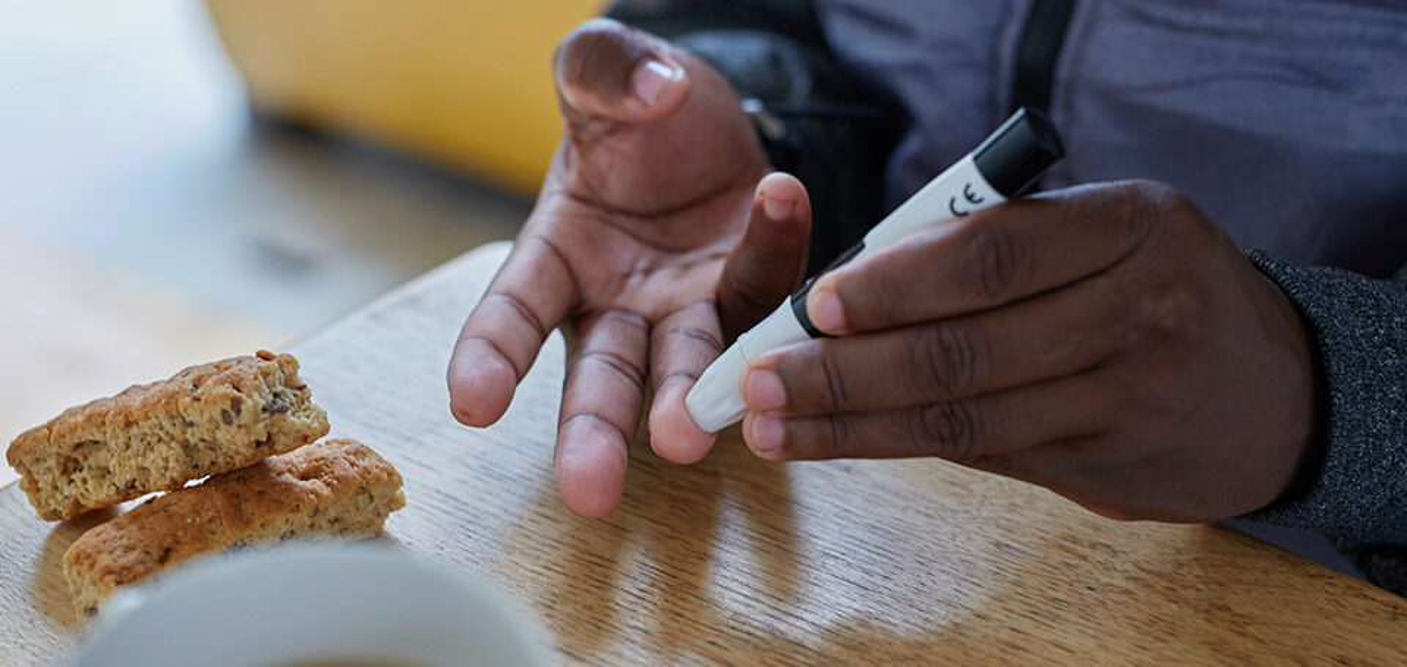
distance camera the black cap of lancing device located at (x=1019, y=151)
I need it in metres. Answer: 0.30m.
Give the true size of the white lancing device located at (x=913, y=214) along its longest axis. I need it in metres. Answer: 0.10m.
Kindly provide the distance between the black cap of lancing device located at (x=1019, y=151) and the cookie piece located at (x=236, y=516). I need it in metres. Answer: 0.19m.
